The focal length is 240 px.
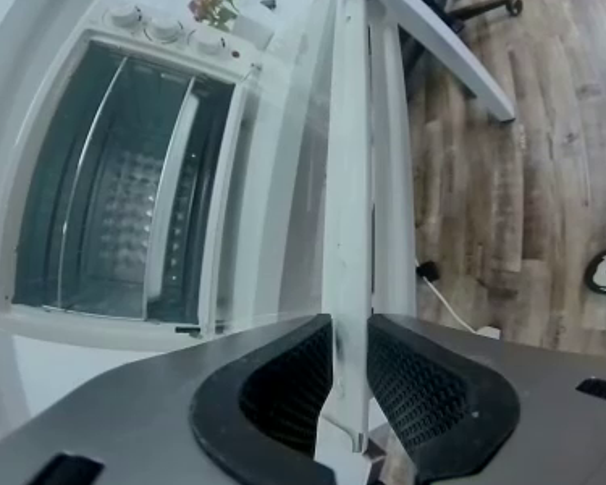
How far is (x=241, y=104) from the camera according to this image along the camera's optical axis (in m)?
0.294

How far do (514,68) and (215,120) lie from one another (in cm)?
94.7

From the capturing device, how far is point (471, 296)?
27.59 inches

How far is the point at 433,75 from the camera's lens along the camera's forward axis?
810 mm

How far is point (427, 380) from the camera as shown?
6.8 centimetres

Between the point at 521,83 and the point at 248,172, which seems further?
the point at 521,83

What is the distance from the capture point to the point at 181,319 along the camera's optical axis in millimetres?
268

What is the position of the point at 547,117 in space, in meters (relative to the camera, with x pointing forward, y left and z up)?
(0.451, -0.728, 0.352)

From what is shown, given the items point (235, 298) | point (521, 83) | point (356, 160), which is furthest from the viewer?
point (521, 83)

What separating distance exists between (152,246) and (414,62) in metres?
1.158

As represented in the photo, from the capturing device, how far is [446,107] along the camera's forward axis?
0.771 meters

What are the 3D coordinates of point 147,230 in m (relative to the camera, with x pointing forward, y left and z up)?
(0.446, 0.301, 0.015)

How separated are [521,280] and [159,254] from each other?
2.806ft

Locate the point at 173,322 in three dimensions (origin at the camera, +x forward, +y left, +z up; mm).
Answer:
(261, 143, -91)

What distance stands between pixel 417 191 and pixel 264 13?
0.832 metres

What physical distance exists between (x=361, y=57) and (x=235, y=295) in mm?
237

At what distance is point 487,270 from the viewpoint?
65.6cm

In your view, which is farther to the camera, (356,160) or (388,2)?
(388,2)

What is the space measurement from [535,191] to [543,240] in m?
0.148

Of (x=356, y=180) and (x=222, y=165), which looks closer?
(x=356, y=180)

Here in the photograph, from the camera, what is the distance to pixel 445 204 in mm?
800

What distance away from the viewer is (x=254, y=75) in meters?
0.300

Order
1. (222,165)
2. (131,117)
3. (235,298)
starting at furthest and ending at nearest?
(131,117) → (222,165) → (235,298)
